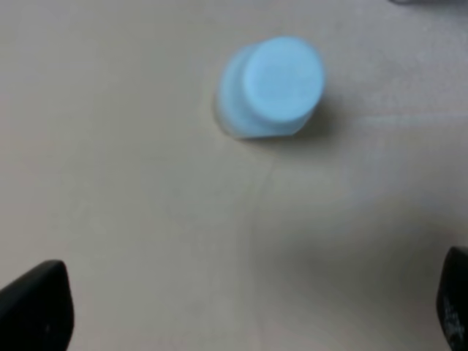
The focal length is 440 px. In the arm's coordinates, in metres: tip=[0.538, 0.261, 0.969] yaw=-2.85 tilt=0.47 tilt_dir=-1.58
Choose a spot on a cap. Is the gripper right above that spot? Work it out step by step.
Cap: pixel (281, 77)
Spot straight below the gripper: (199, 227)
Gap right in the image ~ 0.026 m
Gap up in the image ~ 0.077 m
Image right, in the arm's axes = (cos(yaw), sin(yaw)) = (cos(-2.85), sin(-2.85)) = (-0.958, -0.287)
Image up, in the arm's axes = (-sin(yaw), cos(yaw)) = (0.287, -0.958)
Move = gap right * image right + gap up * image up = 0.026 * (-0.958, -0.287) + 0.077 * (0.287, -0.958) = (-0.003, -0.081) m
Goal = tip + move = (0.538, 0.261) + (-0.003, -0.081) = (0.535, 0.180) m
Distance to move = sqrt((-0.003)**2 + (-0.081)**2) = 0.081 m
Lined up (within 0.02 m)? 0.081 >= 0.02, so no
